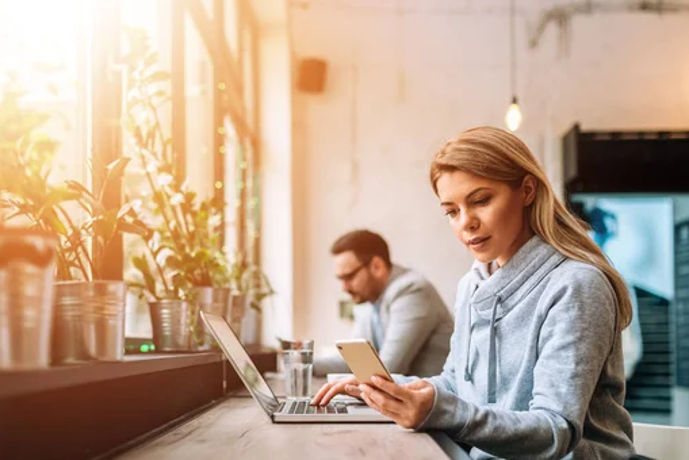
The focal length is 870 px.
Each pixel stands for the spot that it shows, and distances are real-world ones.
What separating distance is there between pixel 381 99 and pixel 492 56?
0.85 metres

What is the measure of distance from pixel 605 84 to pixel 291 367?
4421 millimetres

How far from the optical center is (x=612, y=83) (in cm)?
615

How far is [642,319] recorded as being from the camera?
859 centimetres

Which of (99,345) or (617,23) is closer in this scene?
(99,345)

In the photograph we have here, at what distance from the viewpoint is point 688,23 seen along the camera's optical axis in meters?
6.16

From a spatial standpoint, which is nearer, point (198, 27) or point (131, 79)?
point (131, 79)

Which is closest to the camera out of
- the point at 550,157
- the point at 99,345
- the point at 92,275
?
the point at 99,345

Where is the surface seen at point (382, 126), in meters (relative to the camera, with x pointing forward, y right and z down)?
(6.21, 0.27, -0.74)

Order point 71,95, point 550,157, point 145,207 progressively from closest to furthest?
point 71,95
point 145,207
point 550,157

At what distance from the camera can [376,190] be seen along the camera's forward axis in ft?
20.2

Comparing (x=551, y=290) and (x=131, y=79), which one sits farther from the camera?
(x=131, y=79)

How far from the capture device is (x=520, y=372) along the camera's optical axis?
70.7 inches

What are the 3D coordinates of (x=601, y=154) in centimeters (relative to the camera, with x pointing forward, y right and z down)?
(565, 167, -49)

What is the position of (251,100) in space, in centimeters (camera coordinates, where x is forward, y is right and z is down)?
(596, -64, -88)

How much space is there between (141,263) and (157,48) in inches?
39.5

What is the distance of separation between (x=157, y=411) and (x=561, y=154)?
4.80 meters

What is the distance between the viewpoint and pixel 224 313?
2664mm

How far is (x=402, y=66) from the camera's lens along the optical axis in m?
6.24

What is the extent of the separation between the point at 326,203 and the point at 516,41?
1784 millimetres

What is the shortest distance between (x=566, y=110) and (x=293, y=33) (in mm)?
2021

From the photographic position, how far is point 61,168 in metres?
1.65

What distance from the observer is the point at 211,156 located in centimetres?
392
